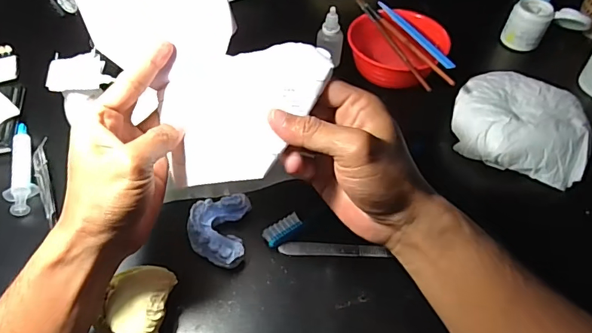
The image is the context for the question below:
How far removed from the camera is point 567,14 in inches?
21.33

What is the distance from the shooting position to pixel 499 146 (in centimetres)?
43.5

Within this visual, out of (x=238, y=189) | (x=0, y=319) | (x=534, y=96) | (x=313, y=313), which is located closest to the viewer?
(x=0, y=319)

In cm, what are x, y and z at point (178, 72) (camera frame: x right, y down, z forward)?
(-9.2, -7.4, 33.7)

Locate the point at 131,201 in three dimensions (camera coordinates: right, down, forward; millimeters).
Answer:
(-106, 23, 275)

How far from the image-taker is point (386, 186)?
282 mm

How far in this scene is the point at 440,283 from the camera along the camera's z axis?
0.303 m

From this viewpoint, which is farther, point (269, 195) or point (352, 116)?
point (269, 195)

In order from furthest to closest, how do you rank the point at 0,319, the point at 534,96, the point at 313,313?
the point at 534,96, the point at 313,313, the point at 0,319

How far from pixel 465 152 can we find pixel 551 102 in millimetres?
100

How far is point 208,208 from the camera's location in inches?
15.44

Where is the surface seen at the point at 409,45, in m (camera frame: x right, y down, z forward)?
(0.122, -0.132, 0.485)

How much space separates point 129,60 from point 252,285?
0.683 ft

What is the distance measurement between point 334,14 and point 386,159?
0.273 meters

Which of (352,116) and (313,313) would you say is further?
(313,313)

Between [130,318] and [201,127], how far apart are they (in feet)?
0.482

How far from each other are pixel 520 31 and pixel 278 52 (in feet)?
1.248

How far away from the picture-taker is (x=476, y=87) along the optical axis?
480 millimetres

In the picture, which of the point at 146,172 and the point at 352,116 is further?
the point at 352,116

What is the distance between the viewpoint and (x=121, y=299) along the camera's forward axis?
312 mm

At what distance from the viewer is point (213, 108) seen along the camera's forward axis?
1.085 feet

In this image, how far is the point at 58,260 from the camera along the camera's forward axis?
27.0cm

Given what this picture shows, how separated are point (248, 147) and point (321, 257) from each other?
0.135 meters
